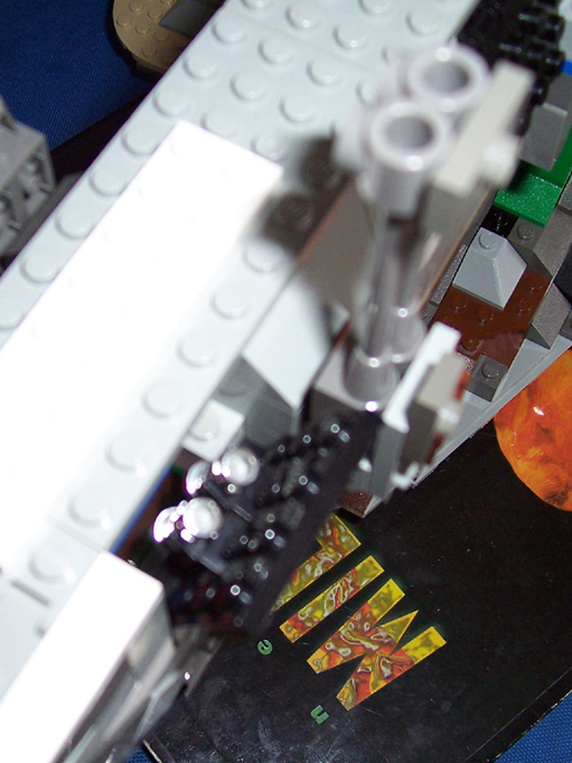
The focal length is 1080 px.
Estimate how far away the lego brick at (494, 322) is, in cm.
30.8
